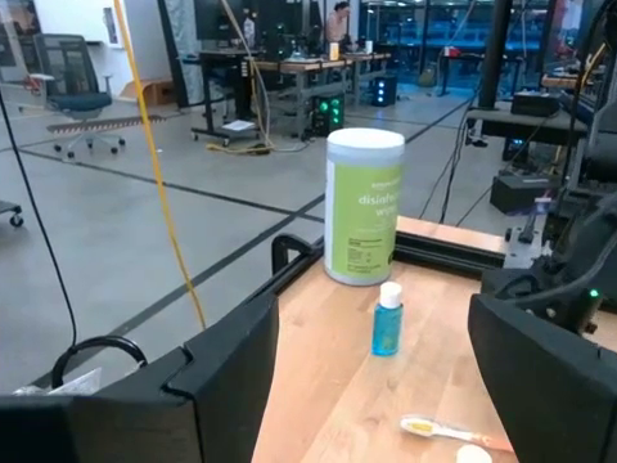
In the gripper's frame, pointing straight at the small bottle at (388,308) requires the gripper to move down.
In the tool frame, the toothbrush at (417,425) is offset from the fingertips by 69 millimeters to the right, 253 millimeters down and 217 millimeters forward.
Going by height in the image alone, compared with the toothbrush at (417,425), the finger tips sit higher.
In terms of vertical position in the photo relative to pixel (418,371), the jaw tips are further up.
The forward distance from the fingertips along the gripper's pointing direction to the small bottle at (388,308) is 305 millimeters.
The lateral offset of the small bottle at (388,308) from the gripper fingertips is 49 millimeters to the right.
